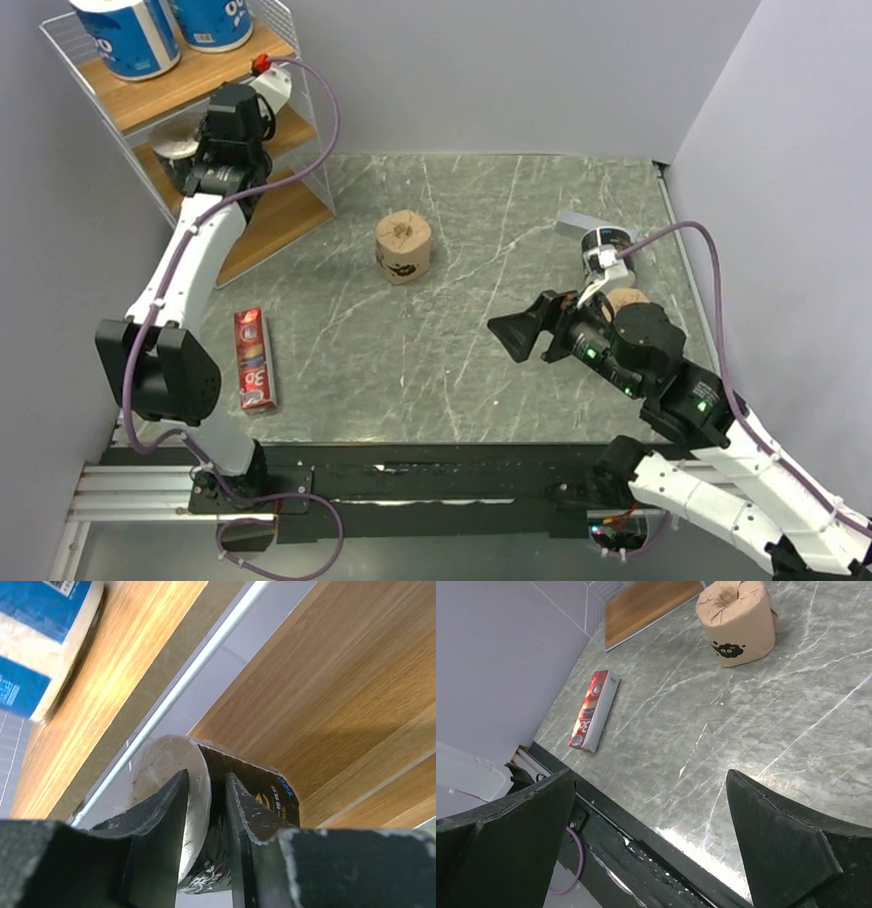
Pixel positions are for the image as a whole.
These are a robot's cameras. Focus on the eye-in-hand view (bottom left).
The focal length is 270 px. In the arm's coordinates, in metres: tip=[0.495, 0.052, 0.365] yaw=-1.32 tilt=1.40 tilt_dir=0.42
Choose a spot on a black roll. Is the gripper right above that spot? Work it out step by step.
Black roll: at (255, 786)
Where the gripper would land: (206, 777)
Gap right in the image ≈ 0.005 m
Gap up in the image ≈ 0.003 m
Image right, in the arm's axes = (cos(yaw), sin(yaw)) = (cos(-1.32), sin(-1.32)) = (0.248, -0.969)
Image up, in the arm's axes = (-sin(yaw), cos(yaw)) = (0.969, 0.248)
Move = gap right · image right + gap up · image up = 0.005 · (0.248, -0.969) + 0.003 · (0.969, 0.248) = (0.004, -0.004) m
New position = tip + move = (0.495, 0.052) + (0.004, -0.004) = (0.499, 0.048) m
Length of the move = √(0.004² + (-0.004)²) = 0.006 m
Lined up (within 0.02 m)? 0.006 < 0.02, so yes
